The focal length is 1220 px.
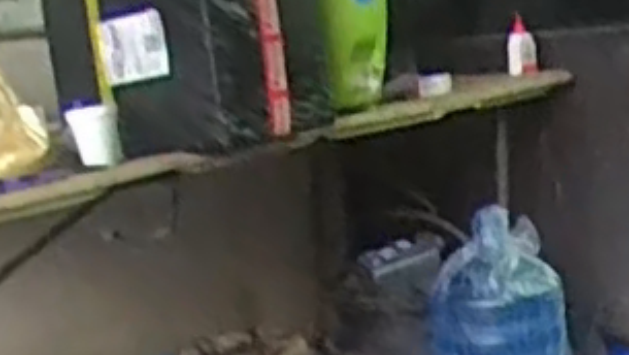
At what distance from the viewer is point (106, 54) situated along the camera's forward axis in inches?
71.92

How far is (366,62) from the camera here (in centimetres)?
208.2

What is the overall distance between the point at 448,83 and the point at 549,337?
549 millimetres

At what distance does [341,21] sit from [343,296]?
0.771 m

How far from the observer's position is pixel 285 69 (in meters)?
1.882

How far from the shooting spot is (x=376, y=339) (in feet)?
8.348

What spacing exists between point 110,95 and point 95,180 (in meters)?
0.196

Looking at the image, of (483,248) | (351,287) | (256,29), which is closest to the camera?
(256,29)

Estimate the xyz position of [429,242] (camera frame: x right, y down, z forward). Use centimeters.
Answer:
(25.2, 14.2, 266.0)

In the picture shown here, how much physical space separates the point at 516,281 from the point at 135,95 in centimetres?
86.8

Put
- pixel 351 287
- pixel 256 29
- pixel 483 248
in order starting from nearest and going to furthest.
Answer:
pixel 256 29 → pixel 483 248 → pixel 351 287

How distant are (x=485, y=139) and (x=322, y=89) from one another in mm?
794

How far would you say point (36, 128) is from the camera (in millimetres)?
1819

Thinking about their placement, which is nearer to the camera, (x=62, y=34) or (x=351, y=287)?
(x=62, y=34)

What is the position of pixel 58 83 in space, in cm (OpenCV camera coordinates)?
(-39.6, -14.5, 188.9)

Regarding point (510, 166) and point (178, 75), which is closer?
point (178, 75)

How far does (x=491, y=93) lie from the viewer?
99.87 inches

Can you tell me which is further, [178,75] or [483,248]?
[483,248]

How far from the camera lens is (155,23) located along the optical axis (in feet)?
5.946

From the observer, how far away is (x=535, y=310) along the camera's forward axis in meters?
2.350

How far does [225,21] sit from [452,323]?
0.844 meters

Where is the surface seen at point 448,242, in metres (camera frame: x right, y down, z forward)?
(0.296, 0.143, 2.690)

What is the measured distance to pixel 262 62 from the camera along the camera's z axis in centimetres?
182.8
